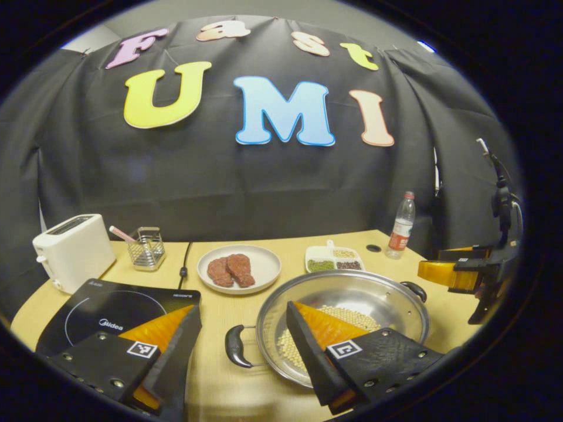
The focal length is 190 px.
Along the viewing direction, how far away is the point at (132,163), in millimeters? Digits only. 480
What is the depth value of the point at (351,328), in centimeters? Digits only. 9.9
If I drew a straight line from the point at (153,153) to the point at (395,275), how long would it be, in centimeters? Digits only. 87.2
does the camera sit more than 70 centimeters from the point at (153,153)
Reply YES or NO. NO.
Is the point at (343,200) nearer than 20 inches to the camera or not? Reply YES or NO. NO.
